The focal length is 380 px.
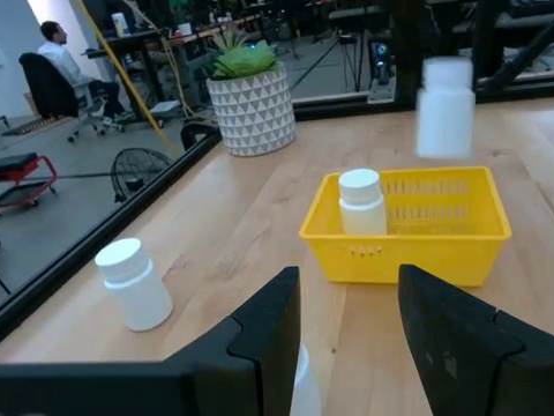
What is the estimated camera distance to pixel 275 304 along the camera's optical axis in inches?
3.13

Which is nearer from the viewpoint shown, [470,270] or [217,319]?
[470,270]

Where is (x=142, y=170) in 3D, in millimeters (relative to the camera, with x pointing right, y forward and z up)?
(-622, 1809, 174)

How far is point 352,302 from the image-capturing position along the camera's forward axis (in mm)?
296

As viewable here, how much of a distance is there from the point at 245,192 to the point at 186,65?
14.328 ft

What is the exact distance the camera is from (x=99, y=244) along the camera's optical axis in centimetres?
46.5

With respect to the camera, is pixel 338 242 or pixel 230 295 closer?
pixel 338 242

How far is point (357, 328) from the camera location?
10.73 inches

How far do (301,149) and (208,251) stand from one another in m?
0.28

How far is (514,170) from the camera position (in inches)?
16.56

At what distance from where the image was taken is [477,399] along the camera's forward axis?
0.06 metres

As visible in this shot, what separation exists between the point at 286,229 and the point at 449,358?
13.57 inches

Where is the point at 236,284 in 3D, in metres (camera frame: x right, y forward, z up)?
(-0.037, 0.349, -0.071)

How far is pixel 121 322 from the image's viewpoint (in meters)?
0.34

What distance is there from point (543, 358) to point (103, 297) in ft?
1.28

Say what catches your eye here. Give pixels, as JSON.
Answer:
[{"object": "basket", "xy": [409, 227]}]

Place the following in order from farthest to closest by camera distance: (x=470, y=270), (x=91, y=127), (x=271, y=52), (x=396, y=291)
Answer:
(x=91, y=127), (x=271, y=52), (x=396, y=291), (x=470, y=270)

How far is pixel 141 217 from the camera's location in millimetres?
517
